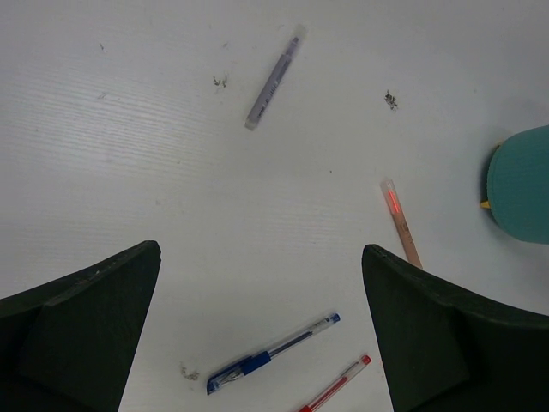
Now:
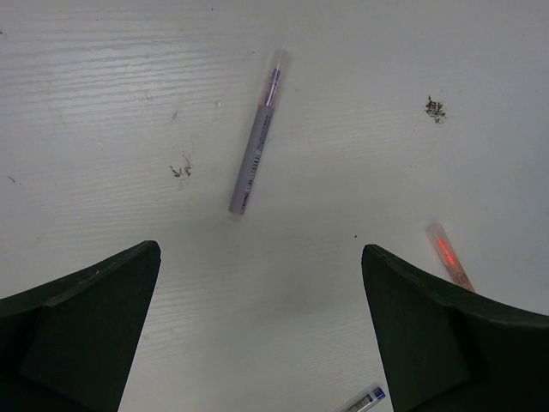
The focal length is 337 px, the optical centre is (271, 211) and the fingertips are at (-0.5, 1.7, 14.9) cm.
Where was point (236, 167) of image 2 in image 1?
[258, 90]
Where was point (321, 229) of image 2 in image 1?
[308, 157]
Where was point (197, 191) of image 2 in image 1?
[228, 99]
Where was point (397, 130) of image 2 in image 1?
[366, 105]
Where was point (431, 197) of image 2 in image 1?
[385, 160]
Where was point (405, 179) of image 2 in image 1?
[368, 141]
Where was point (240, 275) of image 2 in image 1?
[244, 174]
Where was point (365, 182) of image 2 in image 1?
[342, 134]
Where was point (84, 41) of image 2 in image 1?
out of view
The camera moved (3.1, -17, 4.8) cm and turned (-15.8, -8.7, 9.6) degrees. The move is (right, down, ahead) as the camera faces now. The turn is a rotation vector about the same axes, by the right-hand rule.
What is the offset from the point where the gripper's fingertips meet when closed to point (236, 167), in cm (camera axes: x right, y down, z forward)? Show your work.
Match in image 1: (258, 90)
Lens distortion: small
Without the rotation = (258, 90) rotated by (15.8, 8.7, -9.6) degrees = (280, -30)
Parallax in y = -30 - 167 = -197 px
Pixels from centre = -30 - 211 = -241 px
Depth = (focal length * move down - pixels from centre * move ahead) / parallax = (337 * (-17) - (-241) * 4.8) / (-197) = (-5729 - (-1156.8)) / (-197) = -4572.2 / (-197) = 23.2 cm
Right of the camera = (x - centre x) * depth / focal length = (236 - 271) * 23.2 / 337 = -2.4 cm
Down from the camera = (y - centre y) * depth / focal length = (167 - 211) * 23.2 / 337 = -3.0 cm
Offset = (right, down, depth) - fingertips = (-2.4, -3.0, 23.2) - (-0.5, 1.7, 14.9) = (-1.9, -4.7, 8.3) cm
Between the fingers? no
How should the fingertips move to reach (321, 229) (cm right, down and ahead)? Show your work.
Match in image 1: (308, 157)
Lens distortion: small
Without the rotation = (308, 157) rotated by (15.8, 8.7, -9.6) degrees = (348, 41)
Parallax in y = 41 - 229 = -188 px
Pixels from centre = 41 - 211 = -170 px
Depth = (focal length * move down - pixels from centre * move ahead) / parallax = (337 * (-17) - (-170) * 4.8) / (-188) = (-5729 - (-816)) / (-188) = -4913 / (-188) = 26.1 cm
Right of the camera = (x - centre x) * depth / focal length = (321 - 271) * 26.1 / 337 = 3.9 cm
Down from the camera = (y - centre y) * depth / focal length = (229 - 211) * 26.1 / 337 = 1.4 cm
Offset = (right, down, depth) - fingertips = (3.9, 1.4, 26.1) - (-0.5, 1.7, 14.9) = (4.4, -0.3, 11.2) cm
Between the fingers? no
